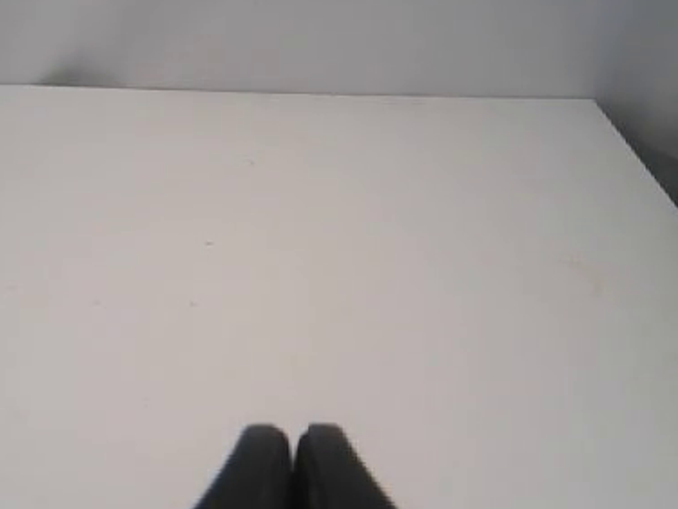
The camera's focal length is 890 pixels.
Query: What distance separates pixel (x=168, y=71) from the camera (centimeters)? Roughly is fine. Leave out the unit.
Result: 70
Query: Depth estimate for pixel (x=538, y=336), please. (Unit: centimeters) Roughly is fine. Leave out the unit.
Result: 45
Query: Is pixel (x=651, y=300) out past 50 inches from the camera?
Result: no
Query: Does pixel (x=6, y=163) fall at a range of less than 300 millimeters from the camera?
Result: no
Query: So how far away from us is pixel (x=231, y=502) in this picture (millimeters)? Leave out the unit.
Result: 92
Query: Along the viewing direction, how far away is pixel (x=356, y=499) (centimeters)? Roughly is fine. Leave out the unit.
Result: 9
